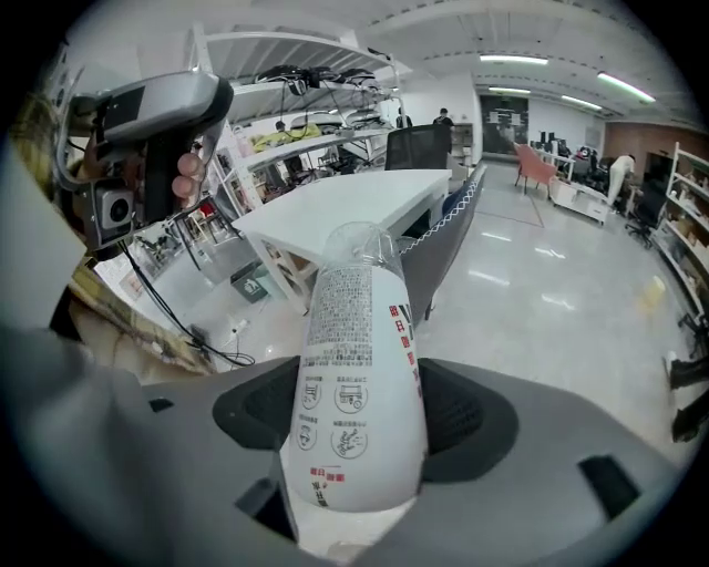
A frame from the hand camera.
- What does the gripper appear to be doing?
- It appears to be holding a white bottle with a clear cap.
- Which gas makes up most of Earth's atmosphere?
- Nitrogen
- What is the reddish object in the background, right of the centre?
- It is a reddish chair.
- Is the surface at x=243, y=327 more than 1.8 m from where the picture was taken?
- no
- between the surface at x=468, y=312 and the surface at x=237, y=282 which is further from camera
- The surface at x=237, y=282, I'd say.
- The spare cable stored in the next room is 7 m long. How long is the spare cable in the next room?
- The spare cable is 7 m long.
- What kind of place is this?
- An indoor workshop or lab
- How much farther away does the white table seen at x=342, y=200 sit than the surface at x=353, y=217? Answer in m.
- 0.12 m more distance.
